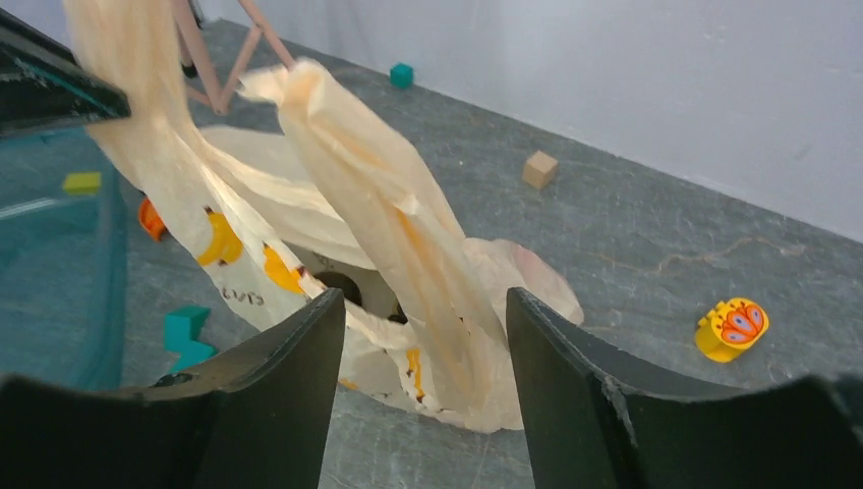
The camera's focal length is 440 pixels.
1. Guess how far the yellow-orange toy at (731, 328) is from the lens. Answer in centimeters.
40.7
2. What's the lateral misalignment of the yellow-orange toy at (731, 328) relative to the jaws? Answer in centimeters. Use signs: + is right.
+28.3
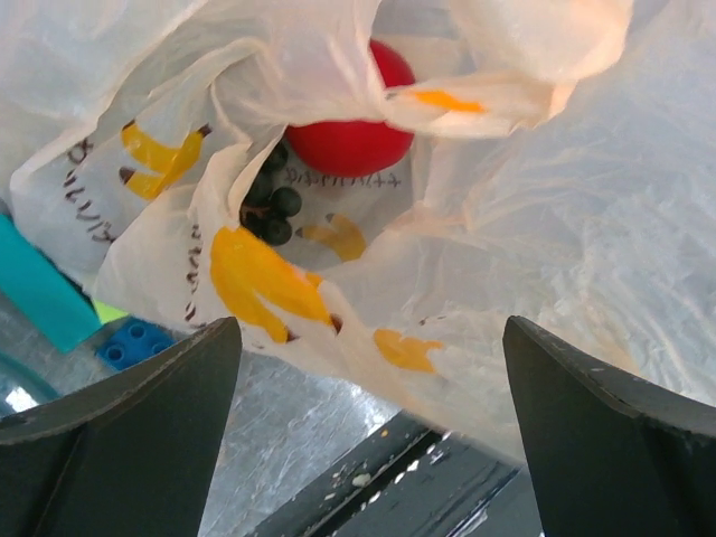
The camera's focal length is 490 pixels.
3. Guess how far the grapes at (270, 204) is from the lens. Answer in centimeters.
28.1
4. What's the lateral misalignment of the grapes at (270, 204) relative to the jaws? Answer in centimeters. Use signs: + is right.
-6.0
